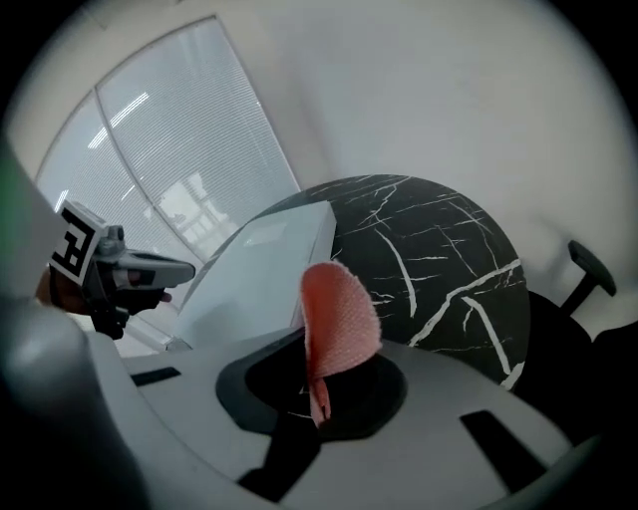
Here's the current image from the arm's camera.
the spot at column 370, row 144 or the spot at column 333, row 360 nearer to camera
The spot at column 333, row 360.
Estimate how far from the lens the spot at column 278, row 144 is.
1.021 m.
Distance of the spot at column 325, row 192 from the lens?
0.524 m.
How far from the spot at column 278, row 144 is the spot at column 333, row 360?
1.363 m.
How far is the spot at column 392, row 321 from me, looking through this camera?
0.154 m.
The spot at column 322, row 238 and the spot at column 414, row 173: which of them is farther from the lens?
The spot at column 414, row 173.
